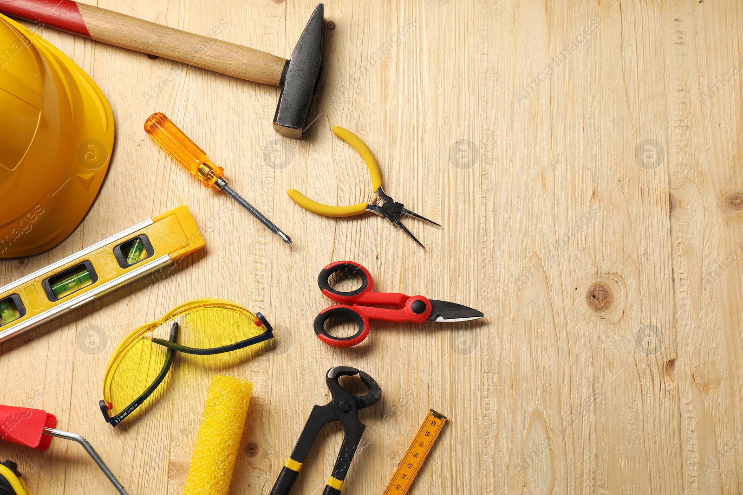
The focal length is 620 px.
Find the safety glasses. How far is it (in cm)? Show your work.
Position in the image: (172, 339)
Edges: (100, 403), (260, 314)
Size in pixels = √((260 − 100)² + (403 − 314)²) = 183 px
True size ≈ 15.1 cm
Depth = focal length × true size / size in pixels = 620 × 15.1 / 183 = 51.2 cm
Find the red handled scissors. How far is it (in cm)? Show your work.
Position in the image: (369, 303)
Edges: (323, 292), (482, 315)
Size in pixels = √((482 − 323)² + (315 − 292)²) = 161 px
True size ≈ 13.0 cm
Depth = focal length × true size / size in pixels = 620 × 13.0 / 161 = 50.1 cm
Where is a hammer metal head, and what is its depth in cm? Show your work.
Position in the image: (300, 79)
Edges: (287, 136), (321, 3)
Size in pixels = √((321 − 287)² + (136 − 3)²) = 137 px
True size ≈ 11.3 cm
Depth = focal length × true size / size in pixels = 620 × 11.3 / 137 = 51.1 cm
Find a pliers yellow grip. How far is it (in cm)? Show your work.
Position in the image: (360, 207)
Edges: (289, 189), (438, 223)
Size in pixels = √((438 − 289)² + (223 − 189)²) = 153 px
True size ≈ 12.7 cm
Depth = focal length × true size / size in pixels = 620 × 12.7 / 153 = 51.5 cm
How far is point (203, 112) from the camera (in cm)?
54.2
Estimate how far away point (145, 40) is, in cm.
52.2
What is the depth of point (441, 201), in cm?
53.4
